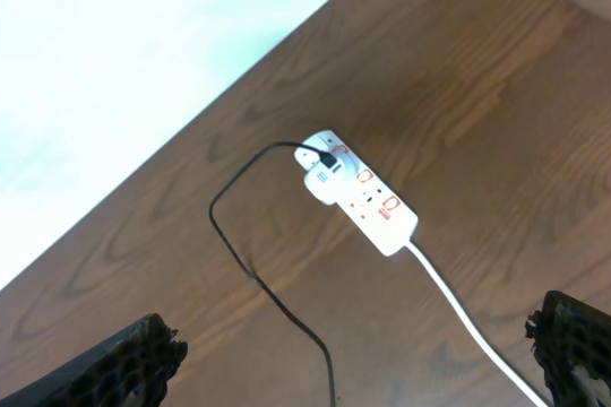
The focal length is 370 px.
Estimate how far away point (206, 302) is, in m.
0.537
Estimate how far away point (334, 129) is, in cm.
56.8
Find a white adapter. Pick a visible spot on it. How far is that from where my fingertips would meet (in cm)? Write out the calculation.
Where the fingertips would meet: at (340, 336), depth ≈ 9.5 cm
White adapter: at (346, 184), depth ≈ 49.0 cm
Ahead = object depth − fingertip depth = 49.0 − 9.5 = 39.5 cm
Right of the fingertips ≈ 0.7 cm
Down from the fingertips ≈ -5.7 cm
Distance = √(ahead² + right² + down²) = √(39.5² + 0.7² + (-5.7)²) = 39.9 cm
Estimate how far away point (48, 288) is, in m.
0.624
